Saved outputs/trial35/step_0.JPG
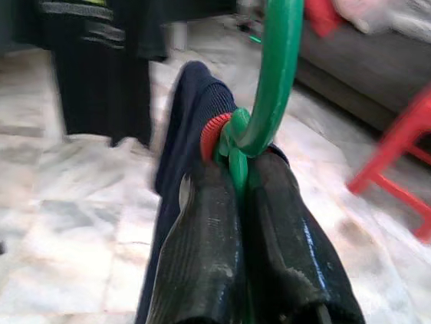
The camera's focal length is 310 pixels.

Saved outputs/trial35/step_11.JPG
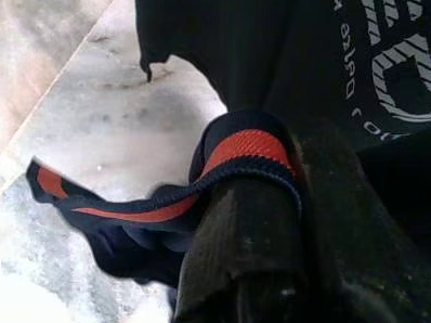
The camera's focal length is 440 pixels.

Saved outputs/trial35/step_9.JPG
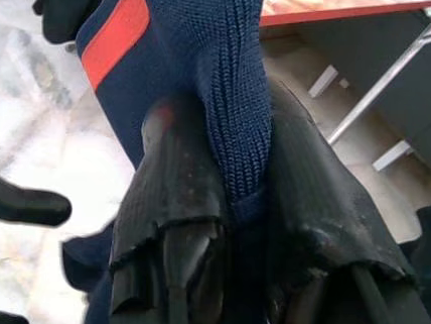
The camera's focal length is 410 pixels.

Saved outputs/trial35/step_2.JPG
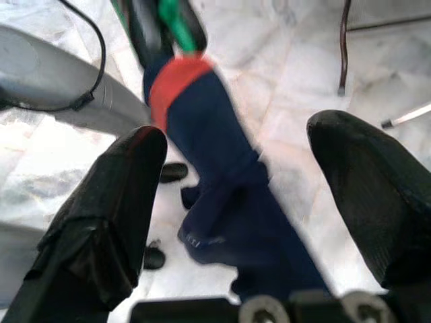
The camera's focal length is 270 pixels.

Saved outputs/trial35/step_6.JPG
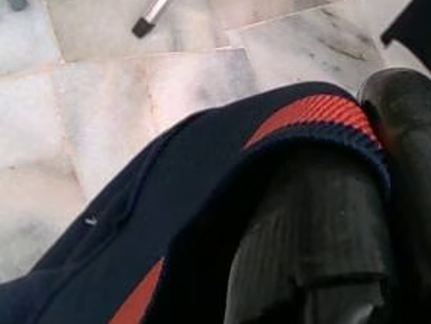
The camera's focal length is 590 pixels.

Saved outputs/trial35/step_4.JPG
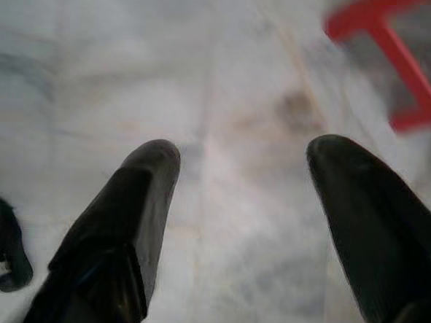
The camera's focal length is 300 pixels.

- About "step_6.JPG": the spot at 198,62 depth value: 42 inches.
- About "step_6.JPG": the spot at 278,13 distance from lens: 46 inches.
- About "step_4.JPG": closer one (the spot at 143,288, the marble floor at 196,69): The spot at 143,288.
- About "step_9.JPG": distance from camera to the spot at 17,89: 40 inches.
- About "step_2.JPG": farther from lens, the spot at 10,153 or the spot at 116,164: The spot at 10,153.
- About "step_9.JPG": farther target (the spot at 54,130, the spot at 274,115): The spot at 54,130.
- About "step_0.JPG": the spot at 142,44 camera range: 32 inches.
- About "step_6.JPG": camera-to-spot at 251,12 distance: 45 inches.
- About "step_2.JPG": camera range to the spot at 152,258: 31 inches.
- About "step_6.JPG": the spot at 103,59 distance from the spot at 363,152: 38 inches.
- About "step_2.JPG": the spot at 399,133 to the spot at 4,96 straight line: 43 inches.
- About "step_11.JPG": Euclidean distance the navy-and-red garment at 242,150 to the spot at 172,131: 25 inches.
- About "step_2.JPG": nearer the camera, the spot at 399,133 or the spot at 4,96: The spot at 4,96.
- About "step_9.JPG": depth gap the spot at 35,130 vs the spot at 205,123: 37 inches.
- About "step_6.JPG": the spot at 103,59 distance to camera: 39 inches.
